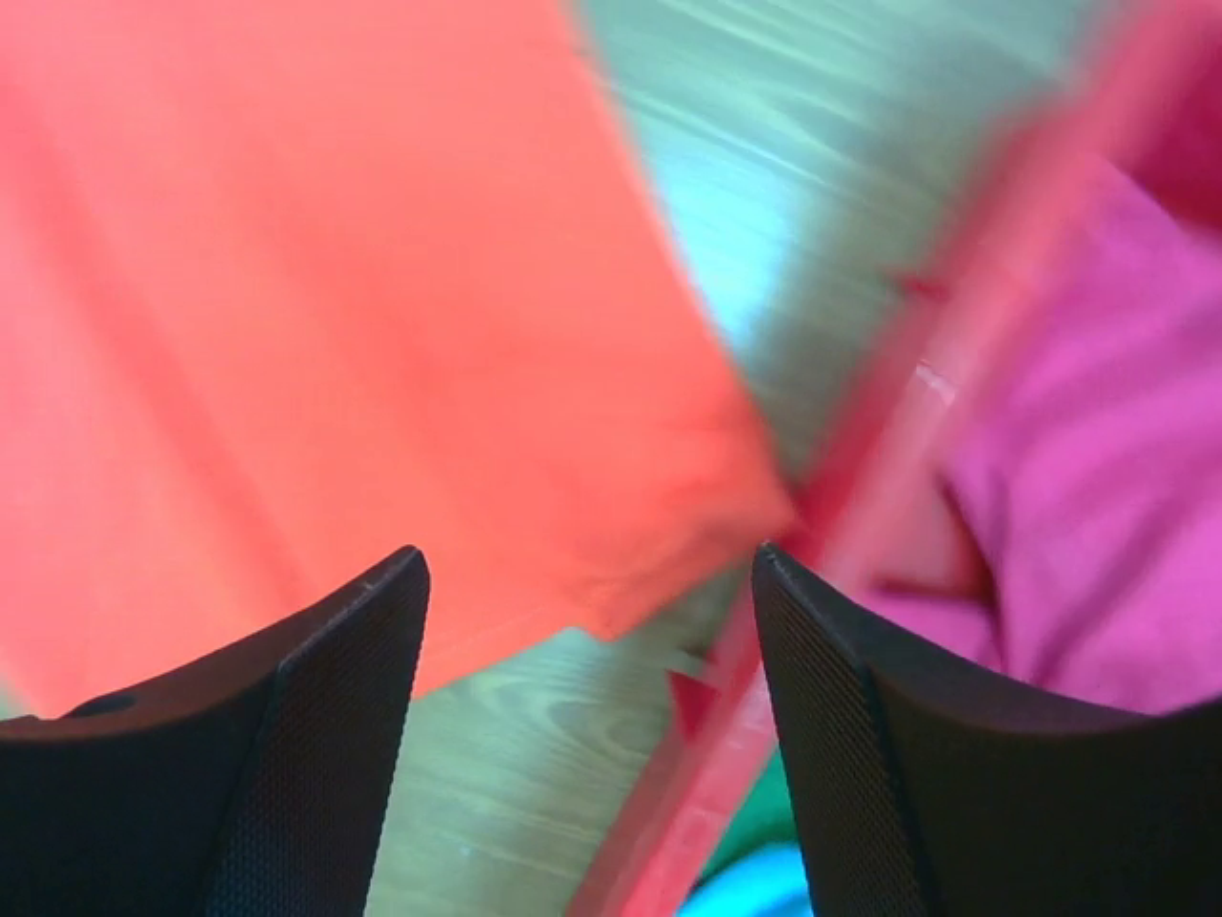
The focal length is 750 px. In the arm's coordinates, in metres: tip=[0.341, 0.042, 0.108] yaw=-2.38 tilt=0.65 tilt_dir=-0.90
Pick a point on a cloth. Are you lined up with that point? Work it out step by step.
Cloth: pixel (1083, 472)
Spot straight below the gripper: (577, 456)
Gap right in the picture ≈ 0.159 m
Gap up in the picture ≈ -0.005 m
Picture right, in the arm's axes = (cos(yaw), sin(yaw)) = (cos(-2.38), sin(-2.38)) = (-0.724, -0.690)
Picture up, in the arm's axes = (-sin(yaw), cos(yaw)) = (0.690, -0.724)
Move = gap right × picture right + gap up × picture up = 0.159 × (-0.724, -0.690) + (-0.005) × (0.690, -0.724) = (-0.119, -0.106) m
New position = tip + move = (0.341, 0.042) + (-0.119, -0.106) = (0.222, -0.064) m
Distance to move = √((-0.119)² + (-0.106)²) = 0.159 m
Lined up (within 0.02 m)? 0.159 ≥ 0.02, so no
